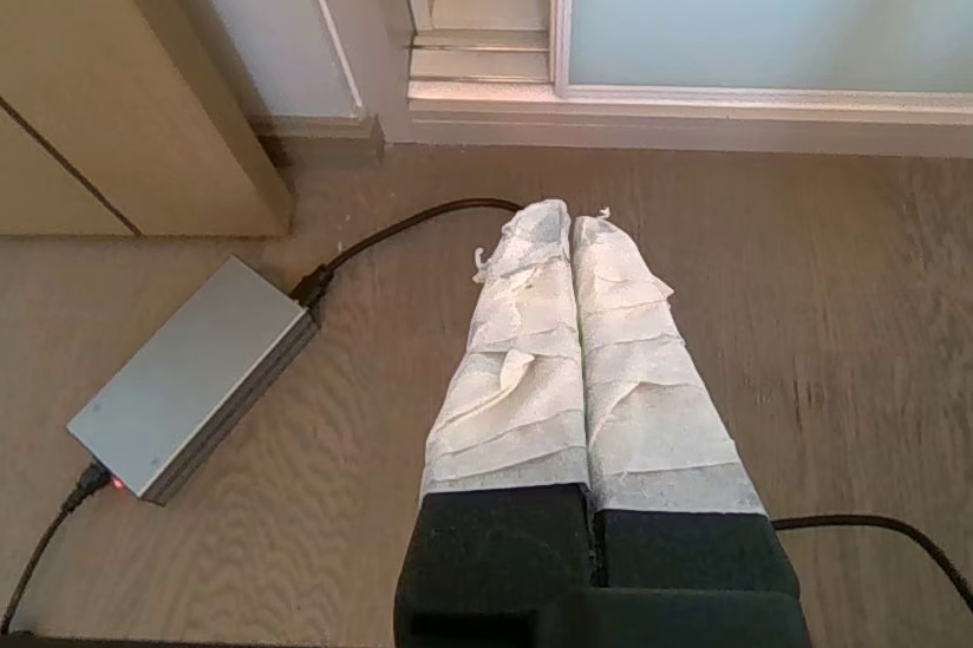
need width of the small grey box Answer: 11 centimeters
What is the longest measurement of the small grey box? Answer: 21 centimeters
